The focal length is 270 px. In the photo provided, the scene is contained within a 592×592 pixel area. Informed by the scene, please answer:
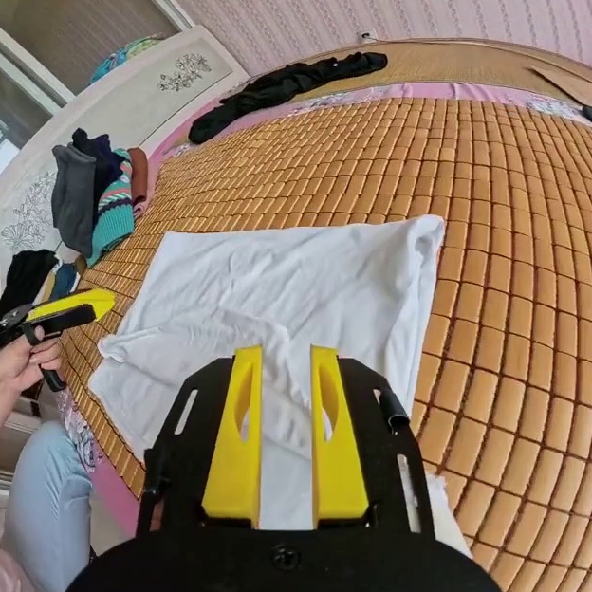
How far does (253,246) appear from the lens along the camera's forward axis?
361 mm

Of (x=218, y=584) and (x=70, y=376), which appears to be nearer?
(x=218, y=584)

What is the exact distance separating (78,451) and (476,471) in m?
0.560

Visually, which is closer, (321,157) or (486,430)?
(486,430)

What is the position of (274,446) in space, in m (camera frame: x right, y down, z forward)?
(-0.018, 0.123, 0.196)

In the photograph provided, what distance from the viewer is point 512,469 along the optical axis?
0.388ft

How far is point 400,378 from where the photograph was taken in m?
0.186

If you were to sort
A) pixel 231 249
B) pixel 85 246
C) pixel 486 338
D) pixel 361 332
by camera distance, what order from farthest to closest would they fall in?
pixel 85 246, pixel 231 249, pixel 361 332, pixel 486 338

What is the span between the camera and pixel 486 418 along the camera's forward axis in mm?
146

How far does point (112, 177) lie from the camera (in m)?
0.604

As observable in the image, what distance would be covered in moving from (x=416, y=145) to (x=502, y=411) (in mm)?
368

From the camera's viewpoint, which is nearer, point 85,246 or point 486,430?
point 486,430

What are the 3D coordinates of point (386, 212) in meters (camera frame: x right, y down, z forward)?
(0.105, -0.099, 0.300)

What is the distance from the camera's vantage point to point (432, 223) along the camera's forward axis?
253 millimetres

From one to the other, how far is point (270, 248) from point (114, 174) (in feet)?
1.962

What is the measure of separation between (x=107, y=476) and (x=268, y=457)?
0.273 m

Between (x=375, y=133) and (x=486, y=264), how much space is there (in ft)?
1.031

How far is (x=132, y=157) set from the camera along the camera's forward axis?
71.1 centimetres

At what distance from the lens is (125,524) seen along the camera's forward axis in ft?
0.686

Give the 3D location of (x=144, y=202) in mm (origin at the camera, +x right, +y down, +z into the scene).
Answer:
(-435, -292, 700)

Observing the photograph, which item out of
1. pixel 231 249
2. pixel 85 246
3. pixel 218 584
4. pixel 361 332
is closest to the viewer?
pixel 218 584

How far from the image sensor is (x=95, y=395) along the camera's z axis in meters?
0.352

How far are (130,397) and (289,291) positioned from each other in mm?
260
